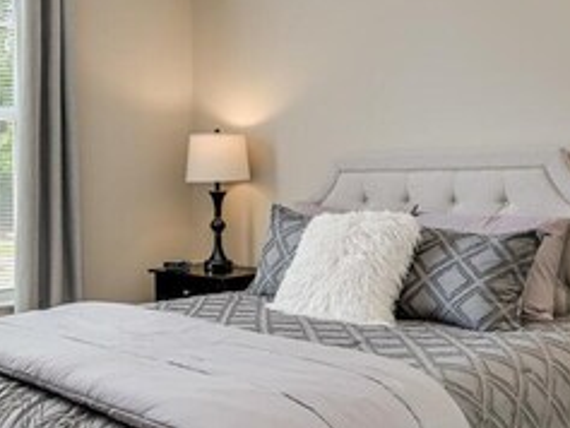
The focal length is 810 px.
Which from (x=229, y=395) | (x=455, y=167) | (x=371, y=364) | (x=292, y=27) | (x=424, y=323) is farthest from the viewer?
(x=292, y=27)

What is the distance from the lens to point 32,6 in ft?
12.3

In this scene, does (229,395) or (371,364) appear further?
(371,364)

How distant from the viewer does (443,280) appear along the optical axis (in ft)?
9.33

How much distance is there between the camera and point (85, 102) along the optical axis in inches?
163

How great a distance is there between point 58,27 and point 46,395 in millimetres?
2390

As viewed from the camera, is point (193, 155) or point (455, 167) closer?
point (455, 167)

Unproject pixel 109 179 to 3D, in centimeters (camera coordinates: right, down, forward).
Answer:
(-95, -19, 426)

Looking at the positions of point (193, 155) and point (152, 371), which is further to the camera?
point (193, 155)

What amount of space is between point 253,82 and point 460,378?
2.57 metres

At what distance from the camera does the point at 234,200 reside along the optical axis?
453 centimetres

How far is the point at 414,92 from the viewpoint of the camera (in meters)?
3.73

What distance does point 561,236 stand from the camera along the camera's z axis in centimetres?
311

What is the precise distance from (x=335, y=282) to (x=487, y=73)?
4.07ft

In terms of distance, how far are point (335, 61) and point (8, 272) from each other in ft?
6.30

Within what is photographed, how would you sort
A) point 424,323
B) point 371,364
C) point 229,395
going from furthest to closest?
point 424,323 > point 371,364 > point 229,395

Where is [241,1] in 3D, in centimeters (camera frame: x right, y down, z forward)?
(-25, -118, 441)

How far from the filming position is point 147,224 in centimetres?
447

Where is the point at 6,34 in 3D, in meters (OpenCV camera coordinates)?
(-1.37, -0.88, 3.79)

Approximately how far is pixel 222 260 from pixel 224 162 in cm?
53

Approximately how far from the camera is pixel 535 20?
11.0ft

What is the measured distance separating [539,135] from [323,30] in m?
1.24

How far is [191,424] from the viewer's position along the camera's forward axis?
1601 mm
